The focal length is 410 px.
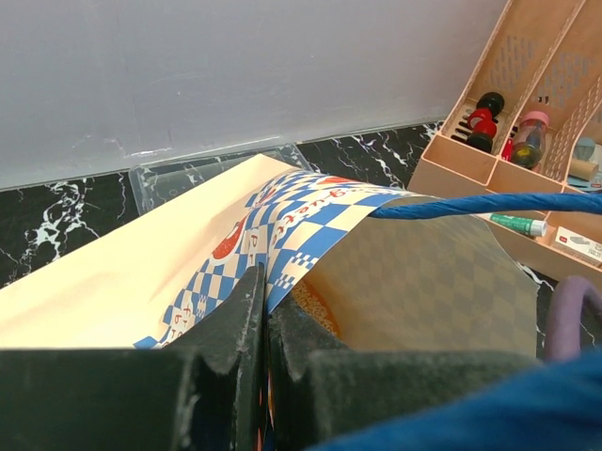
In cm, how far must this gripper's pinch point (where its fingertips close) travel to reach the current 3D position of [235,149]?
49.8

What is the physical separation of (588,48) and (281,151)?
0.473m

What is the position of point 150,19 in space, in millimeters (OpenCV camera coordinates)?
(-176, -241, 461)

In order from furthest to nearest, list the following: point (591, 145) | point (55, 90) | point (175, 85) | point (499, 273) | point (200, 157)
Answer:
1. point (591, 145)
2. point (200, 157)
3. point (175, 85)
4. point (55, 90)
5. point (499, 273)

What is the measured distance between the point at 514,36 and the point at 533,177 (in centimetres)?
28.0

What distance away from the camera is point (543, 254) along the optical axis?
515 millimetres

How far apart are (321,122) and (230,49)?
198mm

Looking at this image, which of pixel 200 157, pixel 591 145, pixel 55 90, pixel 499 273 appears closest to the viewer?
pixel 499 273

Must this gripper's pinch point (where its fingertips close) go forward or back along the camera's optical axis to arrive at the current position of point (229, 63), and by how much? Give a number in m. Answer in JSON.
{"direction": "forward", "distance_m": 0.389}

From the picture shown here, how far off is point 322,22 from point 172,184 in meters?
0.298

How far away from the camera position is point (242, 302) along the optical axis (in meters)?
0.108

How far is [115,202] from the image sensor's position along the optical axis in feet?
1.709

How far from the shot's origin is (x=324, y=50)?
22.78 inches

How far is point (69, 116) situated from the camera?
19.76 inches

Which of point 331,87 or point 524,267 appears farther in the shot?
point 331,87

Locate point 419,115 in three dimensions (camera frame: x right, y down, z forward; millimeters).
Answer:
(207, -194, 731)

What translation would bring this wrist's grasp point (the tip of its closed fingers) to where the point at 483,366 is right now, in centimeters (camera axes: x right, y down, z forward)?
(2.9, -0.8, -11.4)

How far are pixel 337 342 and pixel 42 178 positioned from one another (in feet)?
1.909

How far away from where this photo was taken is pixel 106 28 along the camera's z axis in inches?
17.69

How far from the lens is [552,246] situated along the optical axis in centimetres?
51.9

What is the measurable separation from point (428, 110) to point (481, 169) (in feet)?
0.754

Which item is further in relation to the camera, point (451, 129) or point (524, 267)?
point (451, 129)

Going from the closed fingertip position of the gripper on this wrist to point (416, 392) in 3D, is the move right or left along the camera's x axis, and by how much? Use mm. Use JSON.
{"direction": "right", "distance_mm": 23}

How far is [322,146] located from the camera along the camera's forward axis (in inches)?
25.58

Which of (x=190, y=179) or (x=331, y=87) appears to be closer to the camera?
(x=190, y=179)

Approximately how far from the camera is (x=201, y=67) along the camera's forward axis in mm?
526

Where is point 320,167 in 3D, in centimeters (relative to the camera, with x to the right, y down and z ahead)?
(2.8, -8.7, 61.7)
